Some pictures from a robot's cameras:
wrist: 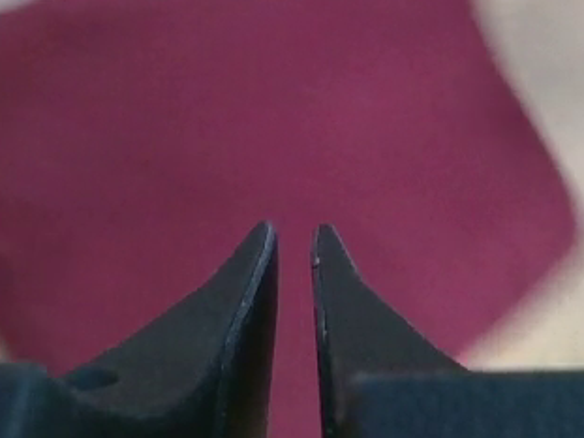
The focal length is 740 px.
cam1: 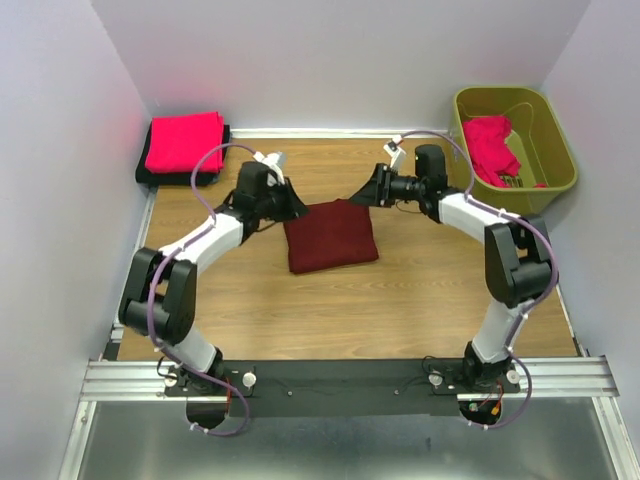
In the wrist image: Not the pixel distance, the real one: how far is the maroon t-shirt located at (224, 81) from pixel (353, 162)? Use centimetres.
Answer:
6 centimetres
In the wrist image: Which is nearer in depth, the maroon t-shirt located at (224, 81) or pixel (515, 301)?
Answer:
the maroon t-shirt located at (224, 81)
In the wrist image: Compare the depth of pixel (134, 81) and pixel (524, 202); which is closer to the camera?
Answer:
pixel (134, 81)
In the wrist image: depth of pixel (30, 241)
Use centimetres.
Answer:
22 centimetres
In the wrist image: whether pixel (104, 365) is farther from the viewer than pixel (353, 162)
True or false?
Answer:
false
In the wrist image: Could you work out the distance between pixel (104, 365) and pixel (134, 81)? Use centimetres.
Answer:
17 centimetres
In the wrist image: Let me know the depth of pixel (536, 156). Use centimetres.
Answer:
35 centimetres
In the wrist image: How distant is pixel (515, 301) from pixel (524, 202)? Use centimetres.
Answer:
5 centimetres
